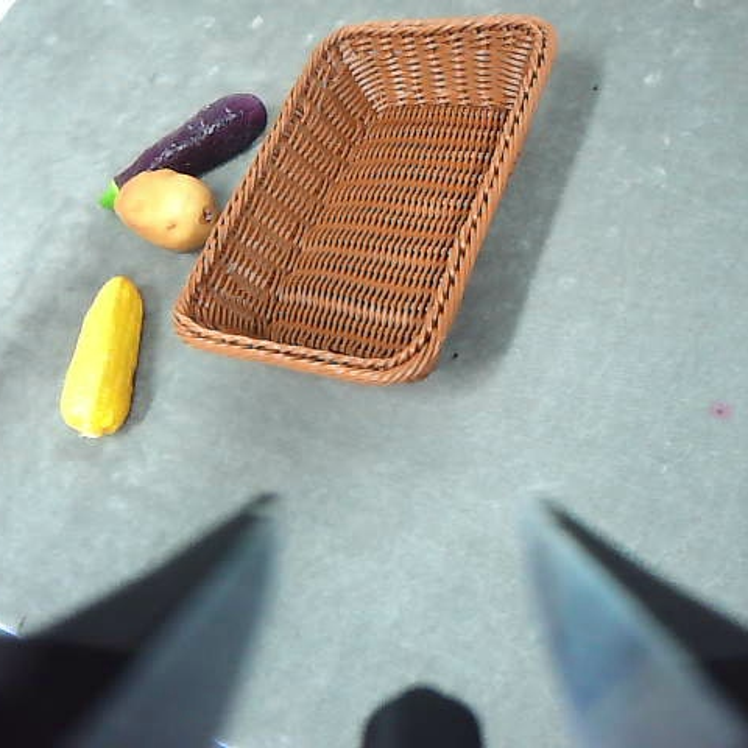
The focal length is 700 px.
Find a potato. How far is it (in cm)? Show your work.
Location: (169, 206)
Endpoints: (150, 241), (182, 175)
Apparent size = √((182 - 150)² + (241 - 175)²) = 73 px
Actual size ≈ 5.7 cm
Distance = focal length × actual size / apparent size = 700 × 5.7 / 73 = 54.7 cm
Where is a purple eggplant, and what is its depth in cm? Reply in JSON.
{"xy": [223, 128], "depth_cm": 58.7}
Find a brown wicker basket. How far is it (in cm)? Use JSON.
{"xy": [331, 271], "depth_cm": 50.6}
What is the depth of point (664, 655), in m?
0.078
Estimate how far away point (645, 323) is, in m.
0.419
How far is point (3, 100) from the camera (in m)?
0.784
